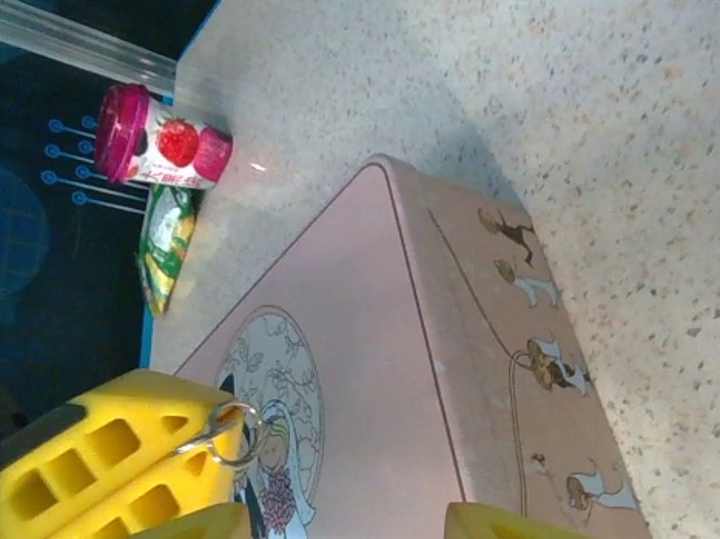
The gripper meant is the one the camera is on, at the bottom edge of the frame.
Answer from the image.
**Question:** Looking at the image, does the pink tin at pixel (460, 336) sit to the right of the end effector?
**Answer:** yes

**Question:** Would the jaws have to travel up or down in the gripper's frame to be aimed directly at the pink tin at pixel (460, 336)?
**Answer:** down

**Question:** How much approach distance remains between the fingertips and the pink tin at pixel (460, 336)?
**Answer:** about 10.9 cm

